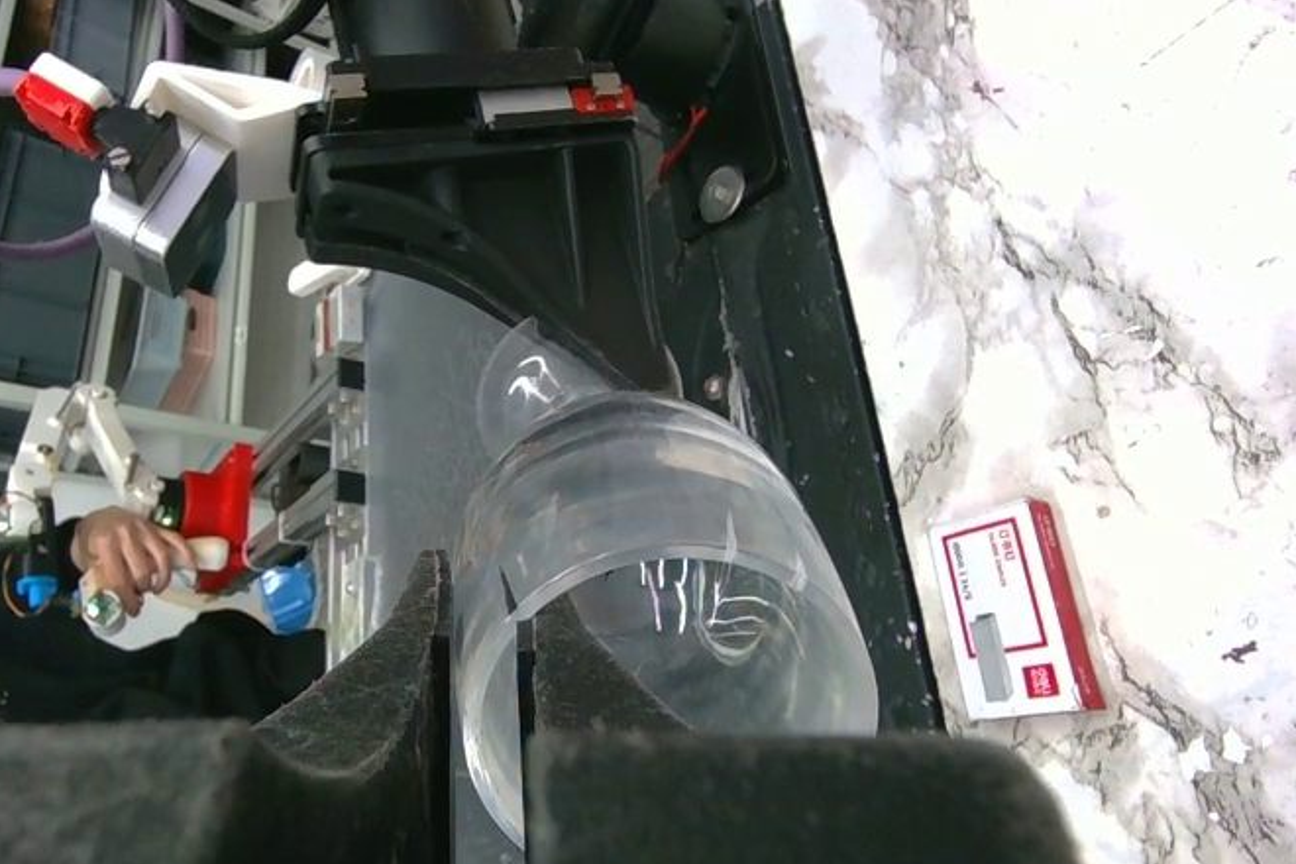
I want to know how far the red-and-white pack is from the camera. [centimetres] The red-and-white pack lies at roughly 28.2cm from the camera.
Roughly how long would you say the red-and-white pack is? [centimetres] The maximum extent of the red-and-white pack is roughly 6.5cm.
